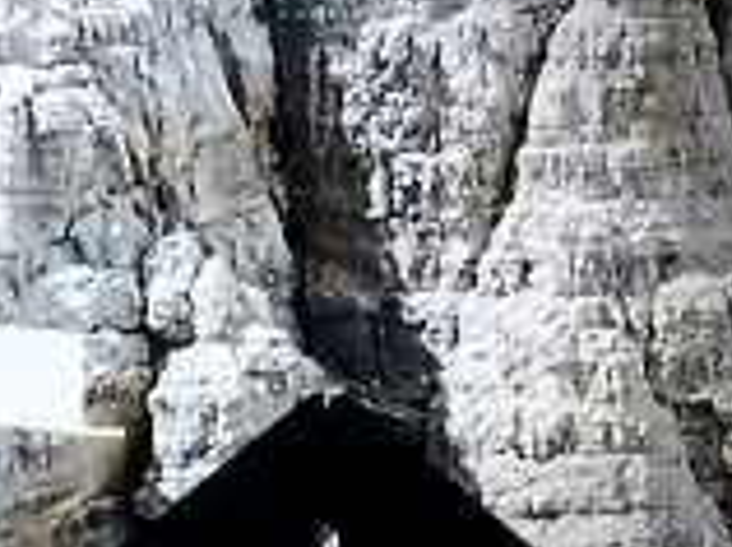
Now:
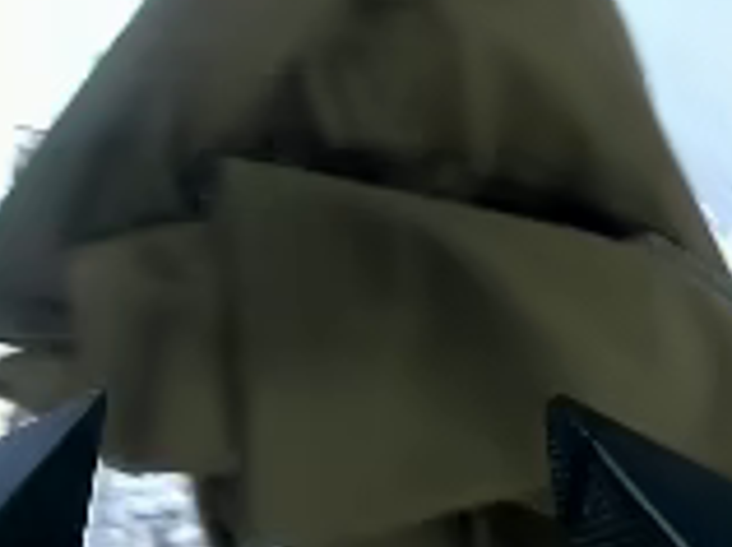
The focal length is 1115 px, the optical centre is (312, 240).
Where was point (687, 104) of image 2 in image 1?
out of view
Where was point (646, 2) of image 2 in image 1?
out of view
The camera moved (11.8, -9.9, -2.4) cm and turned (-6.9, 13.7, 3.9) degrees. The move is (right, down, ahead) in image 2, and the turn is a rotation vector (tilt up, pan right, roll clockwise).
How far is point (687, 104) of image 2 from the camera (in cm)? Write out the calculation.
Same point in image 1: out of view, so can't triangulate
Estimated depth ~ 45.6 cm
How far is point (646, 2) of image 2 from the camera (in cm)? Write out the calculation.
Same point in image 1: out of view, so can't triangulate
Estimated depth ~ 44.3 cm
